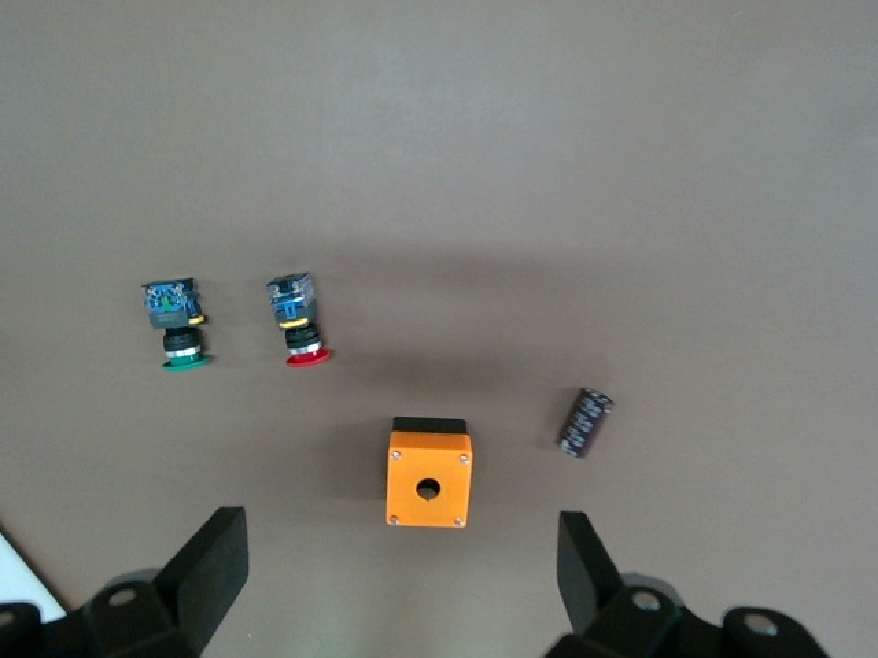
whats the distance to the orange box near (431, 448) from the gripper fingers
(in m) 0.30 m
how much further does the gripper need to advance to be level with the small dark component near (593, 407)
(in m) 0.32 m
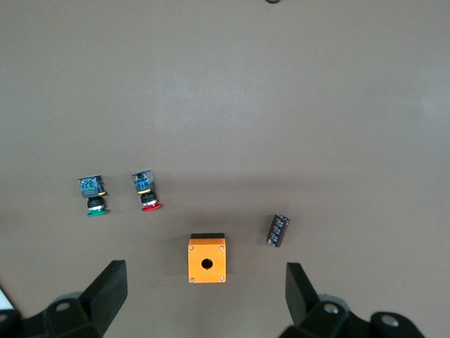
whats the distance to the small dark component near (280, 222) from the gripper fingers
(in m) 0.41 m
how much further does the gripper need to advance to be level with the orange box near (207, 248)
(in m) 0.34 m
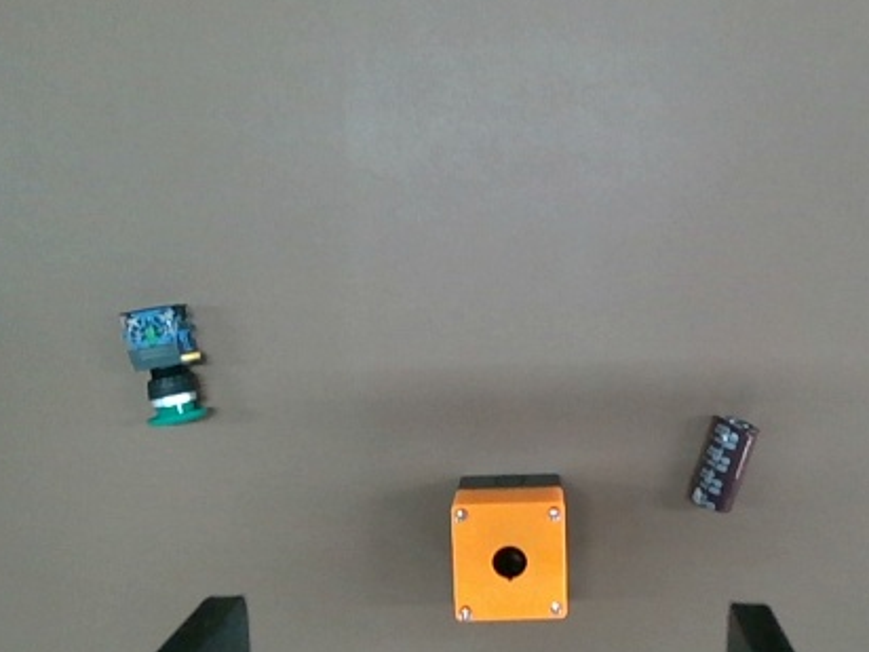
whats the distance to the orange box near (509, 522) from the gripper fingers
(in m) 0.36 m
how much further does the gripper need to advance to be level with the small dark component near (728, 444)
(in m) 0.38 m
